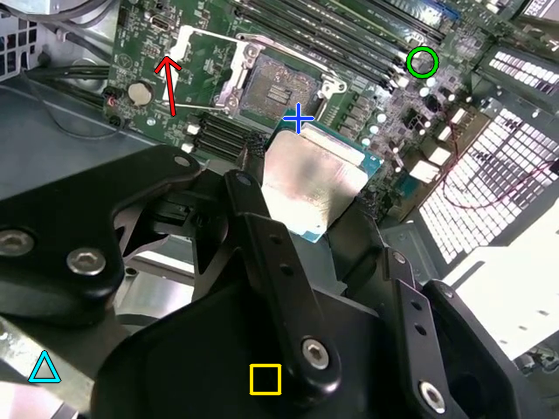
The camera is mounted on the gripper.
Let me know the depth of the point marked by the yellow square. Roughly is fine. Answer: About 6 centimeters.
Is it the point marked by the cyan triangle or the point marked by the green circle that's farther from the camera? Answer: The point marked by the green circle.
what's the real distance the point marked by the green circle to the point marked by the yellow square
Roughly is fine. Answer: About 30 centimeters.
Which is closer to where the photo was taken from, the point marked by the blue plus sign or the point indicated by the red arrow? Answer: The point marked by the blue plus sign.
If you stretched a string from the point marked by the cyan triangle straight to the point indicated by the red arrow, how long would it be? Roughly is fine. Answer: About 23 centimeters.
